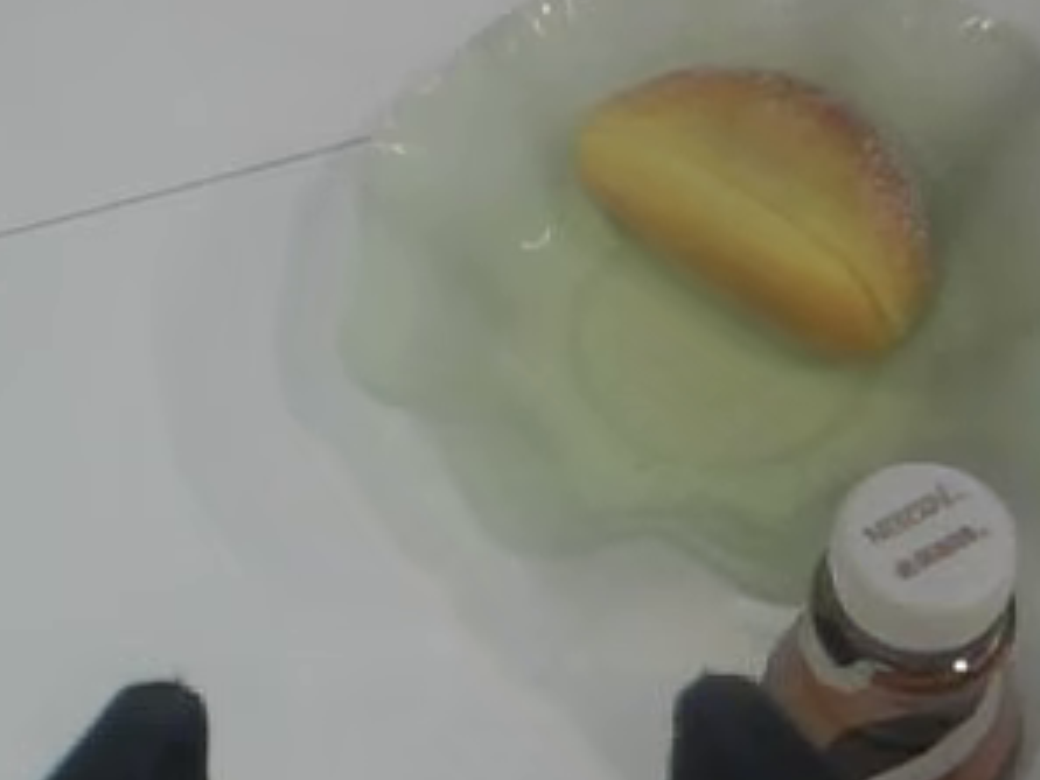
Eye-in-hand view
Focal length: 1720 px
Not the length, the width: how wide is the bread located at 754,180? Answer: 0.062m.
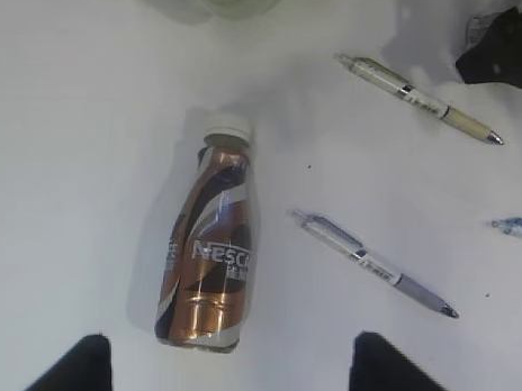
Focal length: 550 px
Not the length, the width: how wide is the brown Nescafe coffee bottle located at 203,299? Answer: 0.052m.
